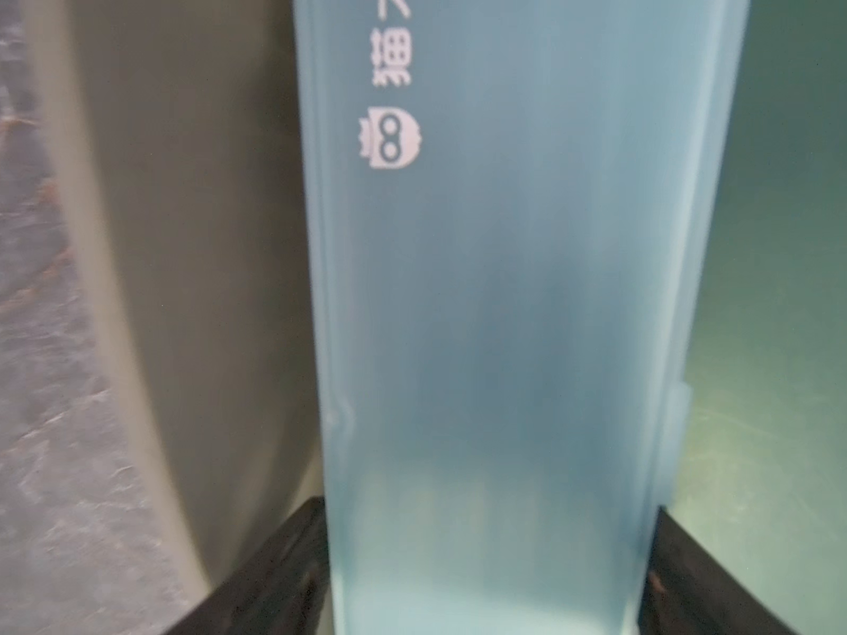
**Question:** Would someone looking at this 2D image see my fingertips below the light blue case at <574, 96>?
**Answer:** Yes.

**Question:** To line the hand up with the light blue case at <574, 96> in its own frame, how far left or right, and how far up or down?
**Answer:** You'd move 2.0 centimeters right and 9.2 centimeters up.

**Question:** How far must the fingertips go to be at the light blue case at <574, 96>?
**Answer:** Something like 9.6 centimeters.

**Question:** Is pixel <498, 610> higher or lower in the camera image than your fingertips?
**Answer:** Pixel <498, 610> is lower in the camera image.

